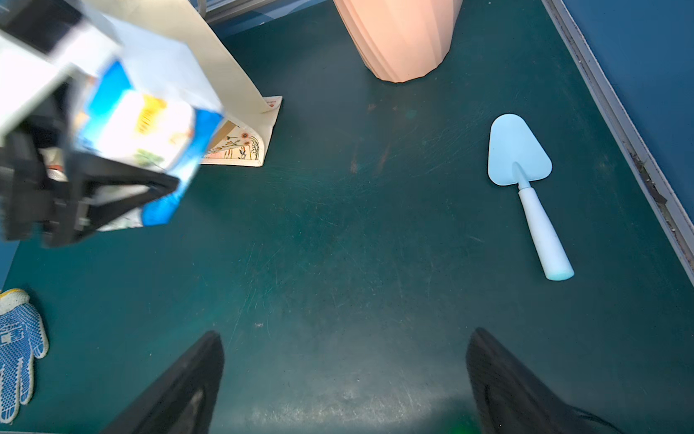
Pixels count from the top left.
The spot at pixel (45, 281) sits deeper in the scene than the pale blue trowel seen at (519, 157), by 178 mm.
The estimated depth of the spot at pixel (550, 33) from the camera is 419 mm.
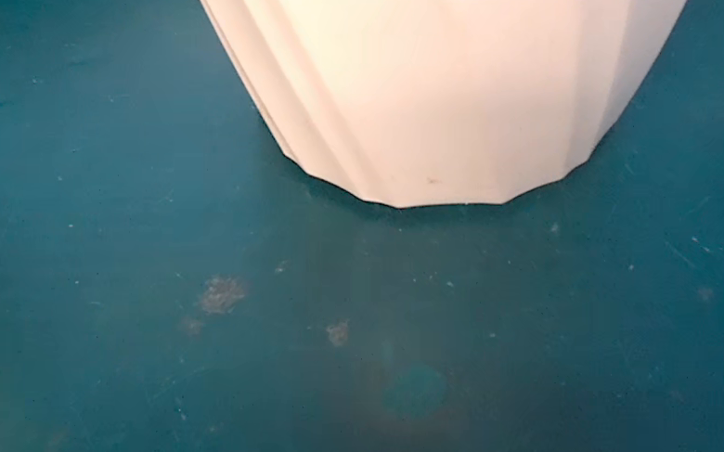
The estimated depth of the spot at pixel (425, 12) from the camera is 147 mm.
